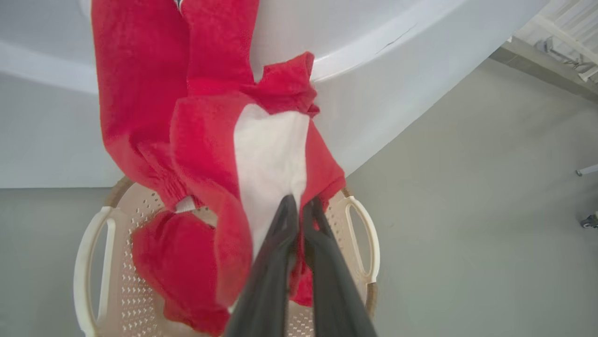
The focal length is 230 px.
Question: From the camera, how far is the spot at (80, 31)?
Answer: ~6.3 in.

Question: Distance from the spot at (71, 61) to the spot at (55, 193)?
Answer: ~10.4 in.

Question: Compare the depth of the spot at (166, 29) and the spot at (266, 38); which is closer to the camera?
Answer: The spot at (166, 29).

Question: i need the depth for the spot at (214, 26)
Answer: ~5.9 in.

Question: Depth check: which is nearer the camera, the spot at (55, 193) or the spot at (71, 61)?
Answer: The spot at (71, 61).

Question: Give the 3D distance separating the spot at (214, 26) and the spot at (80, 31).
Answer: ~4.2 in.

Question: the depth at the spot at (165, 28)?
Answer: ~5.7 in.

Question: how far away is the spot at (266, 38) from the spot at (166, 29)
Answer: ~3.0 in.

